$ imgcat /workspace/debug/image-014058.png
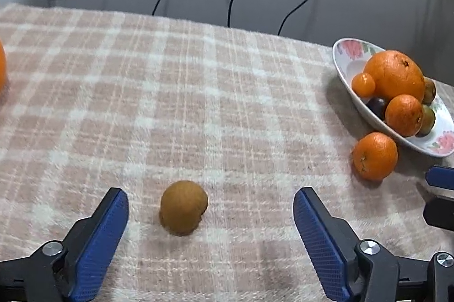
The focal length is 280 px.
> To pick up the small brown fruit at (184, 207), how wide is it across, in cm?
2.3 cm
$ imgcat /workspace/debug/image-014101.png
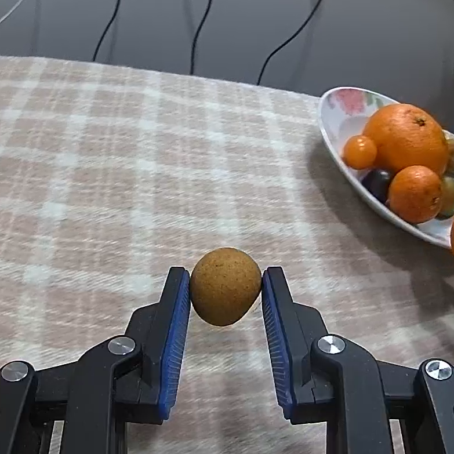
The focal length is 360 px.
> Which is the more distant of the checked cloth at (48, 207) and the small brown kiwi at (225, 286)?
The checked cloth
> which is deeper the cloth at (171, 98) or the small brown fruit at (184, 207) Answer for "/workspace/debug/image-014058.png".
The cloth
